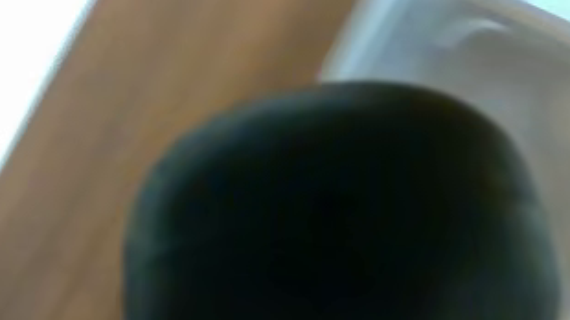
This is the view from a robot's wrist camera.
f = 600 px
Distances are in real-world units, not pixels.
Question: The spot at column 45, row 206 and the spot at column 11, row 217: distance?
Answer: 3.2 cm

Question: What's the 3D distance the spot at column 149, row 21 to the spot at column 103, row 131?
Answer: 8.9 cm

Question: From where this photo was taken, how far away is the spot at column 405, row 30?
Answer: 39.0 cm

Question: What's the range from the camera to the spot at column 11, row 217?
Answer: 48.9 cm

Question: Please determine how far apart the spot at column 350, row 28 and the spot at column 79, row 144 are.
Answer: 22.3 cm

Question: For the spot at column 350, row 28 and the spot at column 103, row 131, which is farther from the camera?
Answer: the spot at column 103, row 131

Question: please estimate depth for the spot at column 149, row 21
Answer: 46.3 cm

